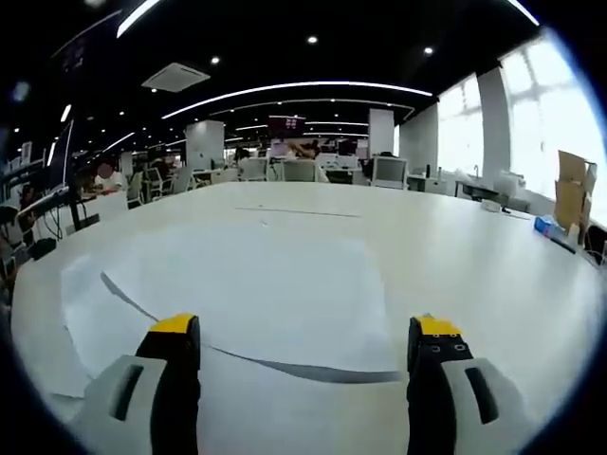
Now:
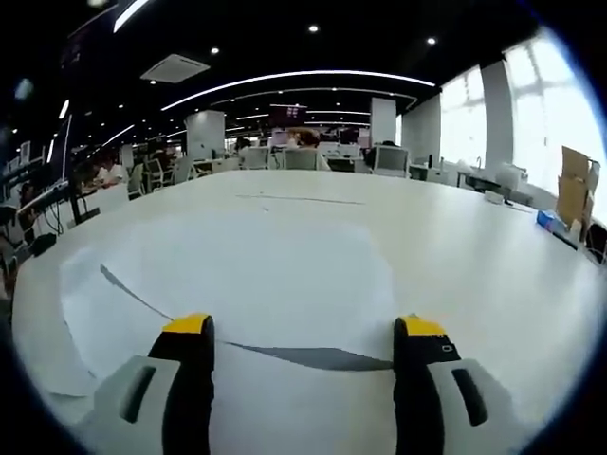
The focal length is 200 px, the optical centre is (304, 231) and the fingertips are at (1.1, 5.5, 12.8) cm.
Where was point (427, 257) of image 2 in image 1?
[424, 267]
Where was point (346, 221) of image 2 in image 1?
[343, 234]
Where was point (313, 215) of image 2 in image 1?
[311, 228]
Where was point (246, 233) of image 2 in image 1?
[244, 246]
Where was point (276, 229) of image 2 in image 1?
[274, 243]
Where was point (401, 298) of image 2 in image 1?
[397, 308]
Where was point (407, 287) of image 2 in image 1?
[401, 299]
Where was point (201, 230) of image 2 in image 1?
[200, 242]
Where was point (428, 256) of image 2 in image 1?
[425, 266]
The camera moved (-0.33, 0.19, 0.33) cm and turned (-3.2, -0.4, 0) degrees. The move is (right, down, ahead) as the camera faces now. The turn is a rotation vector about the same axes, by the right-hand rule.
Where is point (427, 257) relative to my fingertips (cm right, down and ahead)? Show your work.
Same point in image 1: (424, 267)
Lens distortion: too large to triangulate
Depth by eye ~ 20.6 cm
Right of the camera ~ 14.8 cm
Down from the camera ~ 3.1 cm
Offset = (right, down, depth) - fingertips = (14.8, 3.1, 20.6) - (1.1, 5.5, 12.8) = (13.7, -2.4, 7.8) cm
Is that point where the fingertips would close? no
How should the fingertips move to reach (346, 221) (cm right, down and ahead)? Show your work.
Same point in image 1: (343, 234)
Lens distortion: small
With the camera's turn undone = (343, 234) rotated by (3.2, 0.4, 0) degrees = (344, 223)
Shift in x = 344 - 346 = -2 px, too small to triangulate
Depth by eye ~ 31.2 cm
Right of the camera ~ 6.7 cm
Down from the camera ~ -1.6 cm
Offset = (right, down, depth) - fingertips = (6.7, -1.6, 31.2) - (1.1, 5.5, 12.8) = (5.6, -7.1, 18.4) cm
Is that point where the fingertips would close? no
